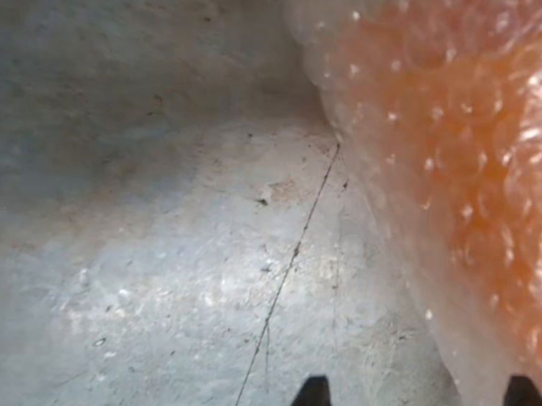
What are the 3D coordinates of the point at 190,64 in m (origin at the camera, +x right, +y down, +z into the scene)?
(-0.021, -0.035, 0.136)

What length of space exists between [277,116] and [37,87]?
5.7 centimetres

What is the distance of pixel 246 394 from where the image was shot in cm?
17.5

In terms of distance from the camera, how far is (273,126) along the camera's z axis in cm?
14.5

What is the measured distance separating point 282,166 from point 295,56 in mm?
31

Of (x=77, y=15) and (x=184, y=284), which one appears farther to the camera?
(x=184, y=284)

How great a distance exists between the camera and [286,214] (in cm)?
15.5

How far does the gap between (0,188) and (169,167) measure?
0.120ft

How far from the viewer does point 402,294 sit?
0.173 m

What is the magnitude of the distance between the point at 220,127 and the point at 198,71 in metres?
0.016

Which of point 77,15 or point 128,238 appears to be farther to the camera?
point 128,238

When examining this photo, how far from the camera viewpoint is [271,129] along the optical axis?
0.478 feet

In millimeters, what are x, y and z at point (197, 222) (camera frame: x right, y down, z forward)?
(-19, 4, 151)

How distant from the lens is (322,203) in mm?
156

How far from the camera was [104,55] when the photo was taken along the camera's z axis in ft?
0.435

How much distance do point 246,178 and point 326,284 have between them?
0.145 ft

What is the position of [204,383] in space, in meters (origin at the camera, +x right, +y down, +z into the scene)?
(-0.017, 0.051, 0.170)

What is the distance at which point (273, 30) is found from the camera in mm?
135

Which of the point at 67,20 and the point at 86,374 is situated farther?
the point at 86,374

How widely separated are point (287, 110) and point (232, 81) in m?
0.017

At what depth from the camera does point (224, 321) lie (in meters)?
0.164
